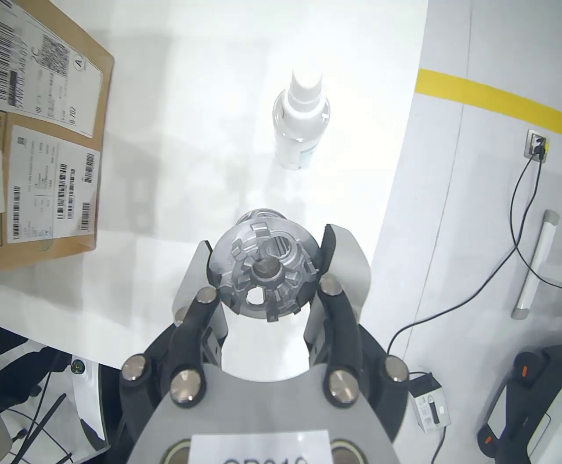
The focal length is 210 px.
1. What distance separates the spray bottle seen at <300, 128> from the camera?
13.1 cm
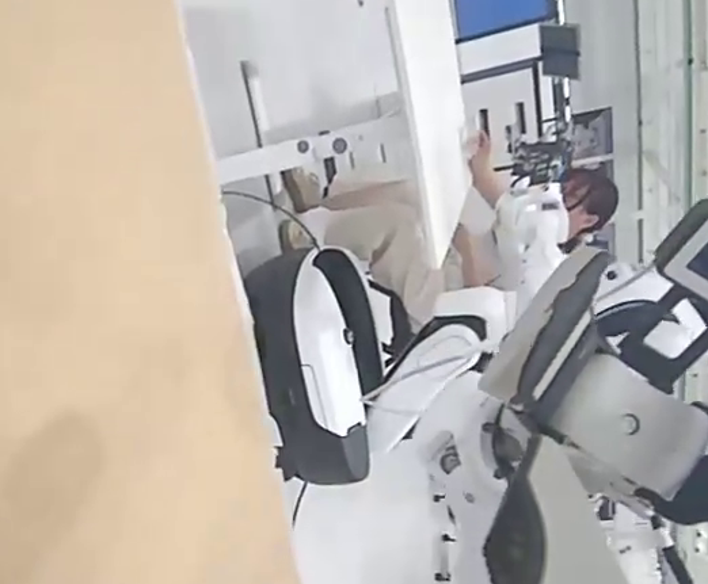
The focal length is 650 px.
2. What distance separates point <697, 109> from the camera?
792.6 cm
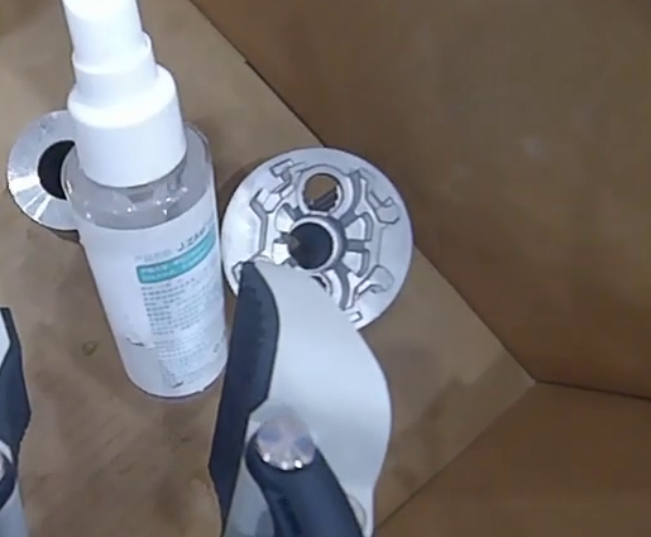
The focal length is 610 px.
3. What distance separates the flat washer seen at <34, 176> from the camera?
17.7 cm
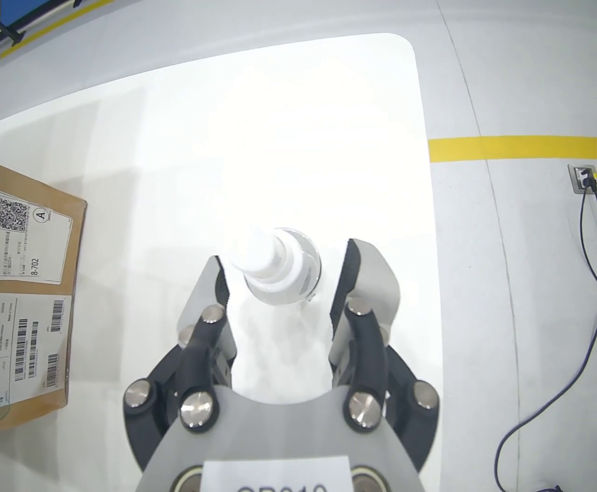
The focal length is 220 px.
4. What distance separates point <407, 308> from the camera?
18.3 cm
